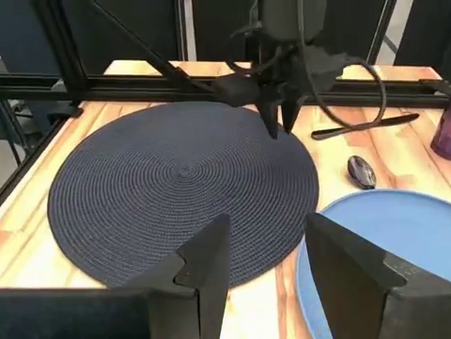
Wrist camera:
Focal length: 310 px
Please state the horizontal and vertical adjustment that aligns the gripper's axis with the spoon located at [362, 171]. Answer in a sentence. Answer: The gripper should go 16.2 cm to the right and 9.6 cm down.
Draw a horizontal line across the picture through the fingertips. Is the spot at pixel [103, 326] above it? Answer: No.
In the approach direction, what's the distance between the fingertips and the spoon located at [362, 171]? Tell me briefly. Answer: 30.9 cm along the approach axis.
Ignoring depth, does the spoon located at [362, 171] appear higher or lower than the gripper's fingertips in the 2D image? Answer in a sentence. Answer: The spoon located at [362, 171] is higher in the 2D image.
